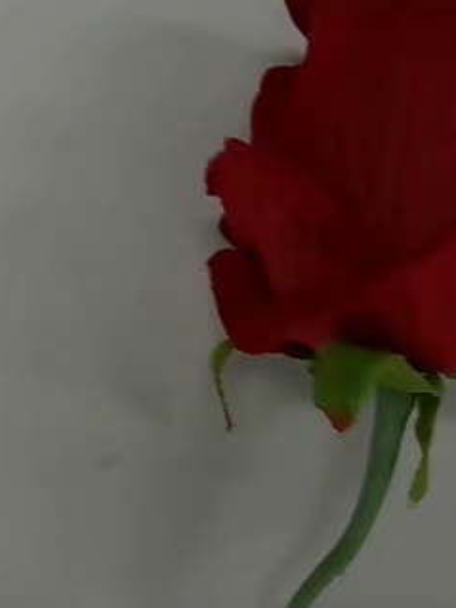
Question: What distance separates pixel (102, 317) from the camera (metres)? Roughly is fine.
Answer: I'd estimate 0.16 metres.

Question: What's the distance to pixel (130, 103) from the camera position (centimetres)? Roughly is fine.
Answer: Roughly 15 centimetres.

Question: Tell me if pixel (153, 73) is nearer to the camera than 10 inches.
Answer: Yes.

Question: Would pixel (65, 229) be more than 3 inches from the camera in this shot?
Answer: Yes.

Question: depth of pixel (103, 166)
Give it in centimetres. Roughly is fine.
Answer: Approximately 15 centimetres.

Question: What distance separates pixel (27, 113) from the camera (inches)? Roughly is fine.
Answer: Roughly 6 inches from the viewpoint.

